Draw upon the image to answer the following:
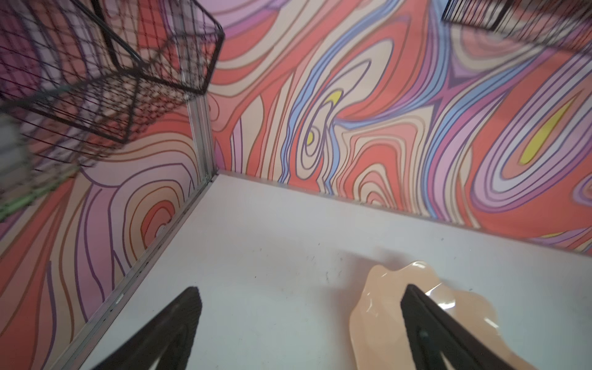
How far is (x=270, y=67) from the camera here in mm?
445

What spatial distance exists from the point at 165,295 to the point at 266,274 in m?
0.162

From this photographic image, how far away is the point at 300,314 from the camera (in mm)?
337

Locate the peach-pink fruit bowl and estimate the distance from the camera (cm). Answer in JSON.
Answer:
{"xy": [381, 320], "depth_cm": 33.1}

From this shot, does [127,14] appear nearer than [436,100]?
Yes

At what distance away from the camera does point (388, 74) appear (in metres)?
0.424

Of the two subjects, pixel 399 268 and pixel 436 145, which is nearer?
pixel 399 268

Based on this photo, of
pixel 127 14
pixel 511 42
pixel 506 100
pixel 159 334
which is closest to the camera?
pixel 159 334

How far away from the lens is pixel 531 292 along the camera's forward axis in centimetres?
42.9

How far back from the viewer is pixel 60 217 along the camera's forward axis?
0.266 meters

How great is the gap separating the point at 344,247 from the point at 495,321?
250 millimetres

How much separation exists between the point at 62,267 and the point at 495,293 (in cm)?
73.3

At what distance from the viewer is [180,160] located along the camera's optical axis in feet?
1.600

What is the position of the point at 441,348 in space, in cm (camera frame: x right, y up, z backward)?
(5.0, -5.4, -7.2)

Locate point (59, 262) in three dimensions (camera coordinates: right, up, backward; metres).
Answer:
(-0.316, -0.100, -0.274)

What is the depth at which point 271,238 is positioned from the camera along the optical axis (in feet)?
1.434

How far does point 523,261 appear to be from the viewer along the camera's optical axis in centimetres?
48.8

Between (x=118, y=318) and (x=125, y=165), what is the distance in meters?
0.218
